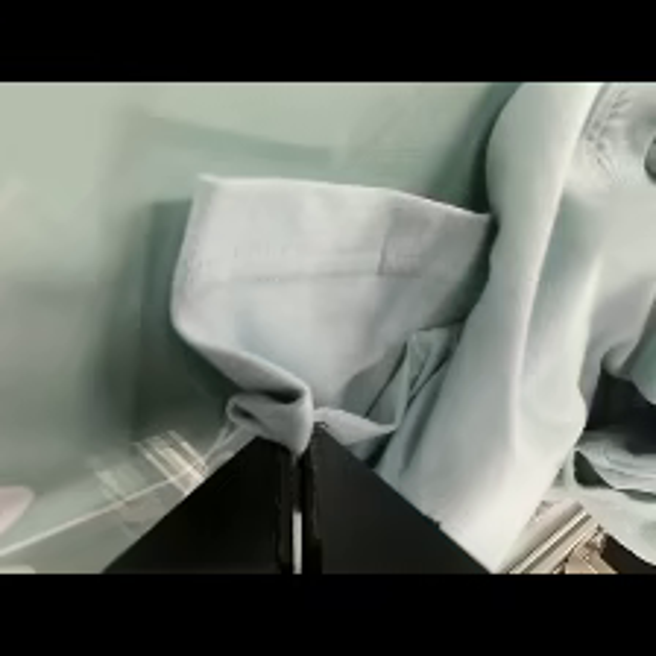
Is the spot at [21, 534] more distant from the camera than 8 centimeters?
yes

Work out how far the spot at [83, 376] is from the camera's viewpoint. Report lengths in cm.
12.7 centimeters

Guess how far the spot at [156, 174] is from the lens. Report lengths in cm.
11.9 centimeters

